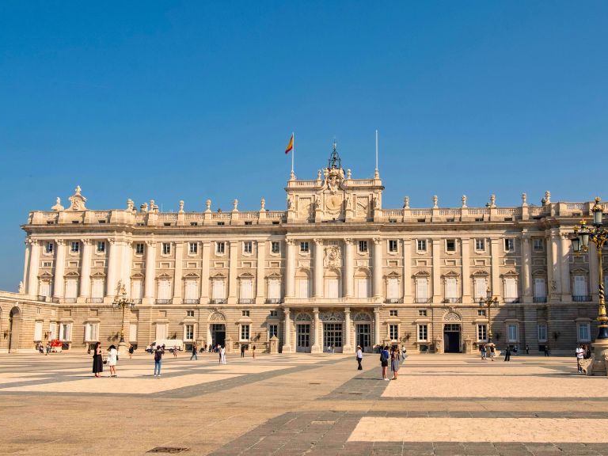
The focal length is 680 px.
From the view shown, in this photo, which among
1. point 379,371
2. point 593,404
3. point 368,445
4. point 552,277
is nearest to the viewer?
point 368,445

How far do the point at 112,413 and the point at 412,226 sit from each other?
60899 mm

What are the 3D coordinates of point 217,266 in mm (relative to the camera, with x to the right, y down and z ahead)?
(-10030, 4459, 78996)

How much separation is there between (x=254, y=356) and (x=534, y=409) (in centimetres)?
4220

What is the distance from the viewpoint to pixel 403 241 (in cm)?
7568

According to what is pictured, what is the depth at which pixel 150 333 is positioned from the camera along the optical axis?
7753 cm

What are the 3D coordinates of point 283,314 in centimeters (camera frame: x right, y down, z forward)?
(-225, 974, 7613)

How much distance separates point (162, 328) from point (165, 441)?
66787 millimetres

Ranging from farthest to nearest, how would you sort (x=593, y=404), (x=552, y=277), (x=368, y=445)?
(x=552, y=277) → (x=593, y=404) → (x=368, y=445)

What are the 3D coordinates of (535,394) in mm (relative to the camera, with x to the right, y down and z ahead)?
(7608, 5479, 21885)

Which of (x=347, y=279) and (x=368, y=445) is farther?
(x=347, y=279)

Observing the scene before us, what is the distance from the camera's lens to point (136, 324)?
78.0 meters

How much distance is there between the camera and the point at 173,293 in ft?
258

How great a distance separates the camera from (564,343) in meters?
69.3

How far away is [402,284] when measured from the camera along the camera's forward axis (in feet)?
247

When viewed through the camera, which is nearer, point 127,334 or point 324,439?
point 324,439

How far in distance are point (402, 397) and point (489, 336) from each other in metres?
44.2

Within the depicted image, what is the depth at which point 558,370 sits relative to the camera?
3737cm

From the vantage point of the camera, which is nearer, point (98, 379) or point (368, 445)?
point (368, 445)

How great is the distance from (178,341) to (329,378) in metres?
47.0

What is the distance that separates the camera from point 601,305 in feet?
105

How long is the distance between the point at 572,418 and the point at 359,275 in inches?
2380

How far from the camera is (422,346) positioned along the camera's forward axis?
73.3 meters
